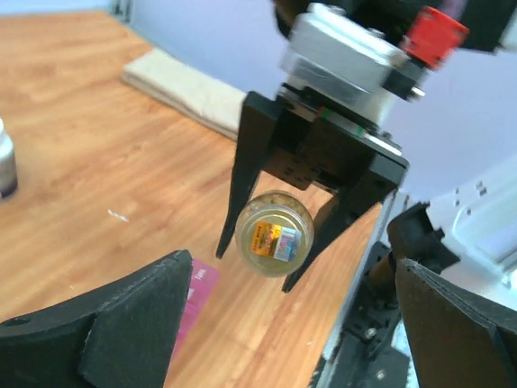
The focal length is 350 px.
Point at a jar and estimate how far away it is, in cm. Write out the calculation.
Pixel: (275, 225)
Endpoints: (246, 206), (303, 262)
Size in the image = √((303 − 246)² + (262 − 206)²) = 80 px
Real size ≈ 4.8 cm
Depth = focal length × real size ÷ size in the image = 350 × 4.8 ÷ 80 = 21.0 cm
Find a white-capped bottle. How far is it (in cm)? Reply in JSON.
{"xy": [9, 179], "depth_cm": 35.5}
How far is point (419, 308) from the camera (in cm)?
12.0
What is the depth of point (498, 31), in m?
0.226
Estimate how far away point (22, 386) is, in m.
0.060
